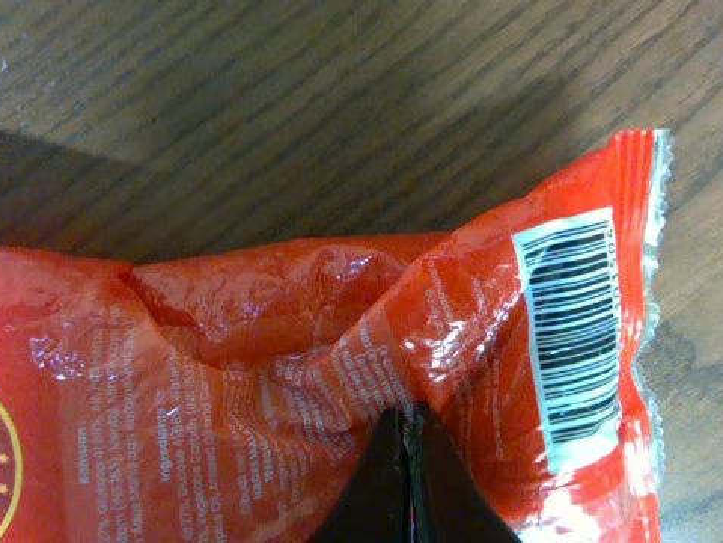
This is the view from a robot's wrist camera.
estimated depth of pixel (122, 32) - 9.9 centimetres
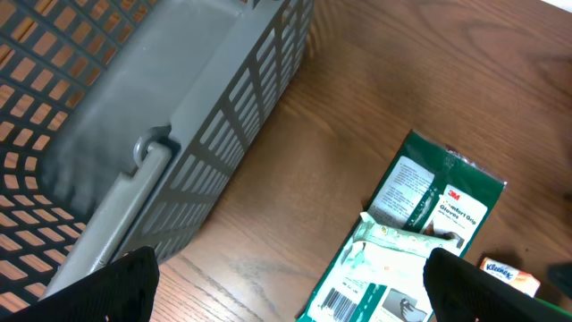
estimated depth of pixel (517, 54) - 43.2 centimetres
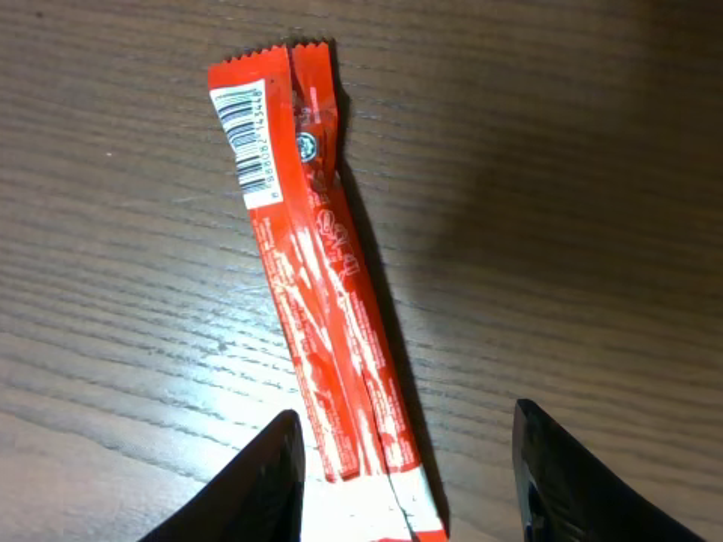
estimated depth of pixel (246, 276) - 14.7 centimetres
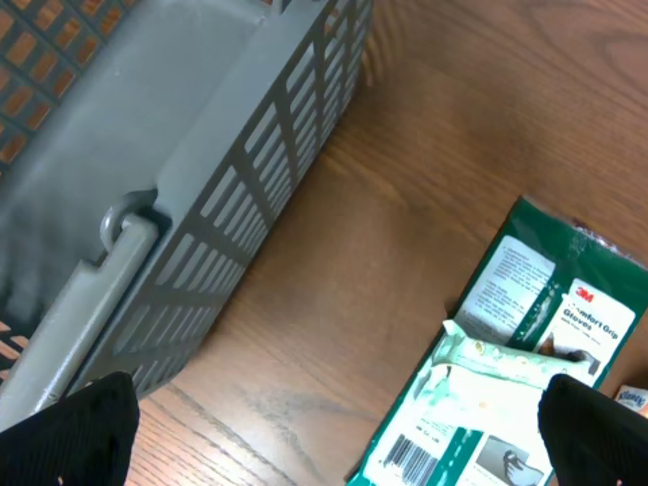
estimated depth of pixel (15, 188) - 40.8 centimetres
